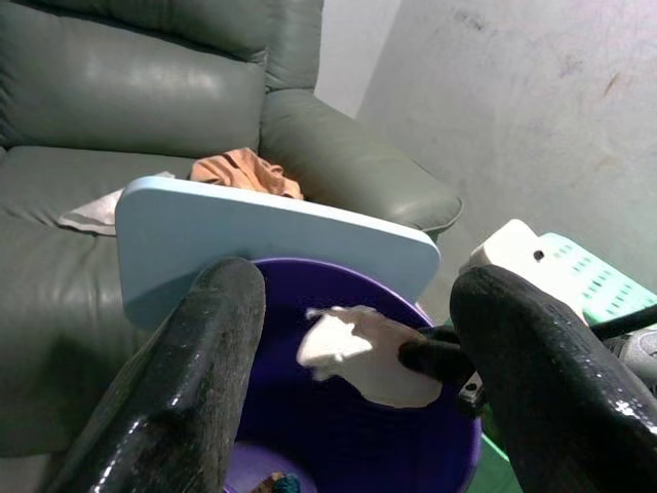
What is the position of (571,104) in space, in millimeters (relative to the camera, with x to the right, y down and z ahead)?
(532, -312, 912)

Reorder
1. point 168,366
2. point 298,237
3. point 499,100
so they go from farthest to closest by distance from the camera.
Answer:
point 499,100 > point 298,237 > point 168,366

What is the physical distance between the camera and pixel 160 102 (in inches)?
33.51

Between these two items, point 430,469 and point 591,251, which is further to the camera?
point 591,251

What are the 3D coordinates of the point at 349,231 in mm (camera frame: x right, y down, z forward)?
(22, -16, 469)

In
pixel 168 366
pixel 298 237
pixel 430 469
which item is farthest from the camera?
pixel 298 237

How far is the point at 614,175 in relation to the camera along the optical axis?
0.850 metres

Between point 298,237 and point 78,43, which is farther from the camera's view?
point 78,43

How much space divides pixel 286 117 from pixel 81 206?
1.569ft

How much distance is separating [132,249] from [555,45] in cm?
99.0

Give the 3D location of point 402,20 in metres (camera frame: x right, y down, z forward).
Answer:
(0.229, -0.707, 1.300)

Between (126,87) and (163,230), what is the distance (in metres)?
0.567

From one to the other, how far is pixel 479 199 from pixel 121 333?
35.39 inches

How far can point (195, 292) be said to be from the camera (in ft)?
0.257

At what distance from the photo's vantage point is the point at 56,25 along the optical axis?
2.657 ft

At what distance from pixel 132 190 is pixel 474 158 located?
0.930 meters

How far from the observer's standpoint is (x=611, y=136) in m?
0.852

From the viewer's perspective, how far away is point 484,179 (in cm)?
108.0

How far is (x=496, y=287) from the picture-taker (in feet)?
0.285

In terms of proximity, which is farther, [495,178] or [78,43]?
[495,178]

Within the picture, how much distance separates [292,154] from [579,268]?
59.4 centimetres

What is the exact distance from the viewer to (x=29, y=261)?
517 millimetres

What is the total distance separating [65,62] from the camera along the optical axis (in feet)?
2.657
